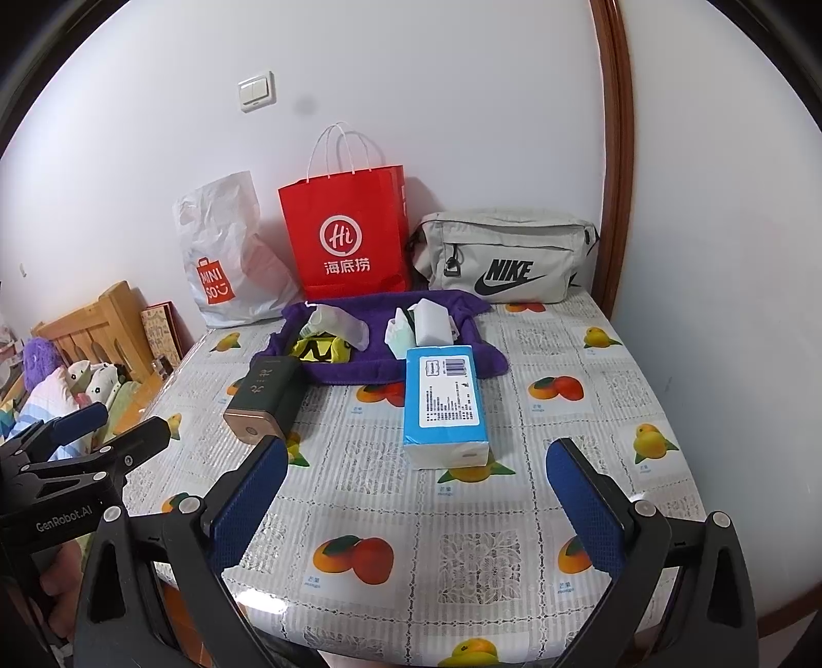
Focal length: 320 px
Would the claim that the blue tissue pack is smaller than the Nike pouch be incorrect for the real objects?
no

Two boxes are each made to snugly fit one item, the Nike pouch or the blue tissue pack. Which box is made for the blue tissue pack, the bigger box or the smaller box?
the smaller box

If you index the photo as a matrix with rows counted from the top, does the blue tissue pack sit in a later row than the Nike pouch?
yes

